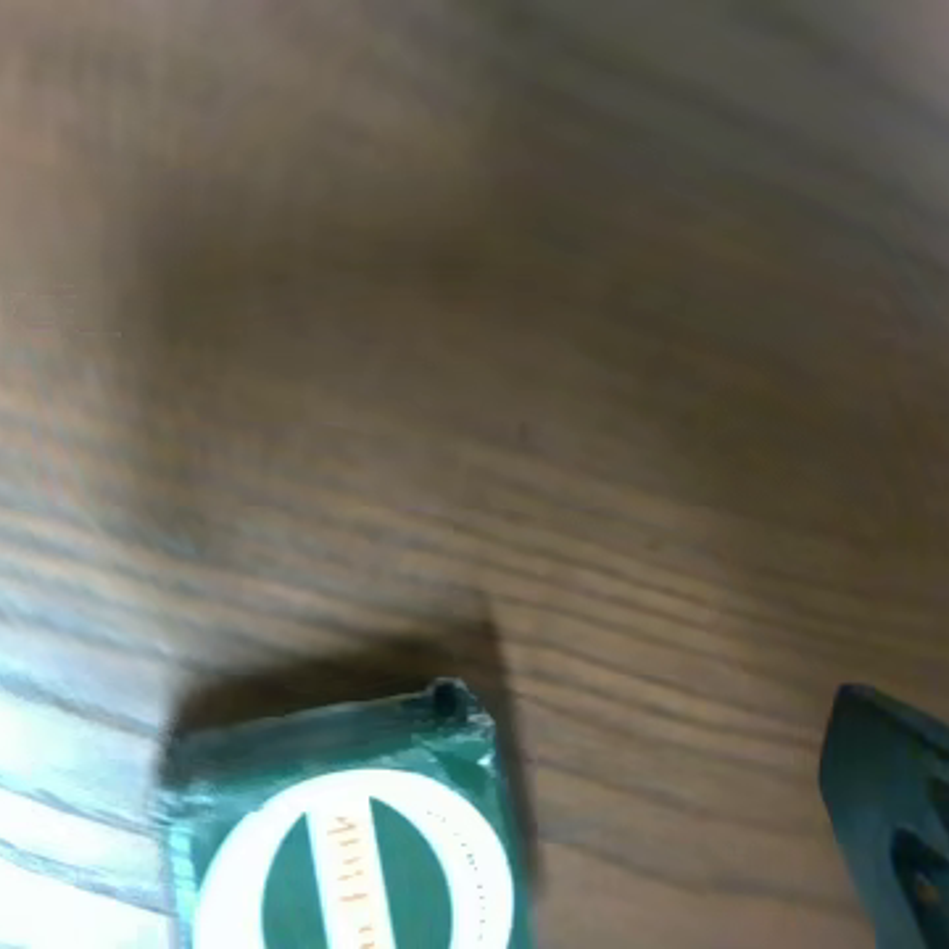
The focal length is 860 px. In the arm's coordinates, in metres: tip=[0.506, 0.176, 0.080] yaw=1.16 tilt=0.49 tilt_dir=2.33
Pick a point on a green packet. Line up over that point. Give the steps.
Green packet: at (346, 831)
Going straight down, the gripper lands at: (281, 651)
Gap right in the picture ≈ 0.009 m
Gap up in the picture ≈ -0.029 m
Picture right, in the arm's axes = (cos(yaw), sin(yaw)) = (cos(1.16), sin(1.16)) = (0.399, 0.917)
Picture up, in the arm's axes = (-sin(yaw), cos(yaw)) = (-0.917, 0.399)
Move = gap right * picture right + gap up * picture up = 0.009 * (0.399, 0.917) + (-0.029) * (-0.917, 0.399) = (0.030, -0.003) m
Goal = tip + move = (0.506, 0.176) + (0.030, -0.003) = (0.536, 0.173) m
Distance to move = sqrt(0.030^2 + (-0.003)^2) = 0.030 m
Lined up before moving (within 0.02 m)? 0.030 >= 0.02, so no
